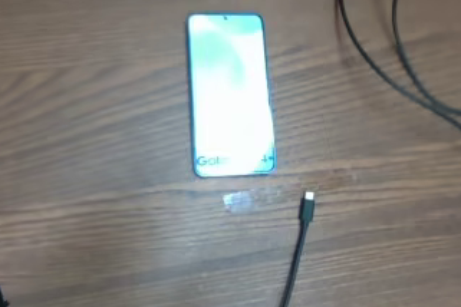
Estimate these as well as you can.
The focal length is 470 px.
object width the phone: 7.4 cm
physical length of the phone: 15.9 cm
